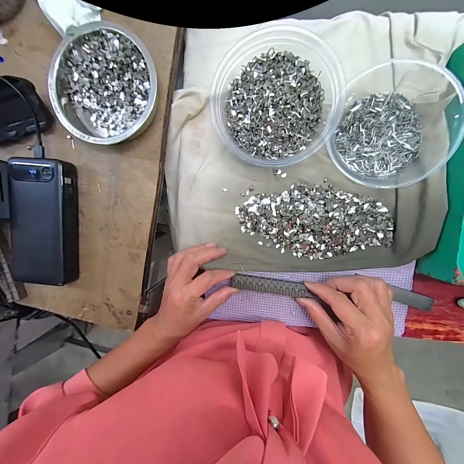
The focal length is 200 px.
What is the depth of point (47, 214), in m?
0.233
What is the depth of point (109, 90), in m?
0.212
